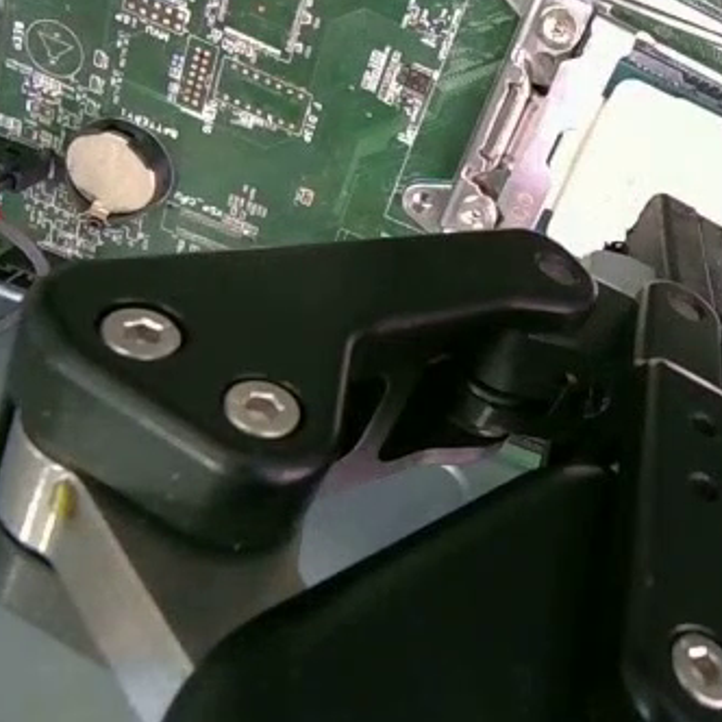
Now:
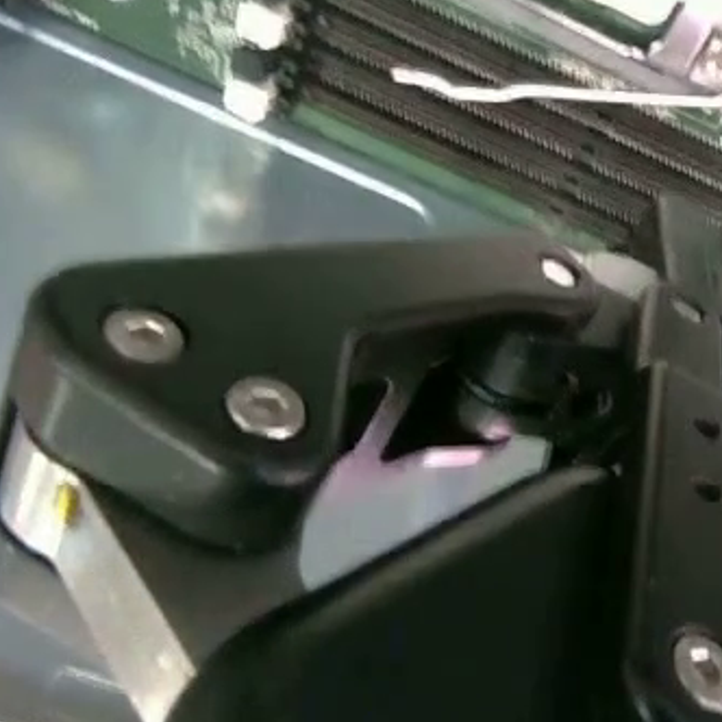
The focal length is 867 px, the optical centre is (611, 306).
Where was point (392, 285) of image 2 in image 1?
on the gripper
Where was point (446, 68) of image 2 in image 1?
hidden
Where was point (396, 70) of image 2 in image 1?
hidden
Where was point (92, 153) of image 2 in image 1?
hidden
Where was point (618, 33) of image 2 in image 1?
hidden
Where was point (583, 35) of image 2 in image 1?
hidden
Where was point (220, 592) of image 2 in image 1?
on the gripper
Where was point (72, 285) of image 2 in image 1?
on the gripper
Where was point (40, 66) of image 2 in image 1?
hidden
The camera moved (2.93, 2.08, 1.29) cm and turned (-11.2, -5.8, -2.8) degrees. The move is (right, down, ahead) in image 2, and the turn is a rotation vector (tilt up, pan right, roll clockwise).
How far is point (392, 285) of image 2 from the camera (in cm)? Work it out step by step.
Match in image 1: it moves with the camera, so can't triangulate
Depth by eye ≈ 9.3 cm
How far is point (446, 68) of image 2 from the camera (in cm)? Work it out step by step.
Match in image 1: hidden, so can't triangulate
Depth by eye ≈ 20.3 cm
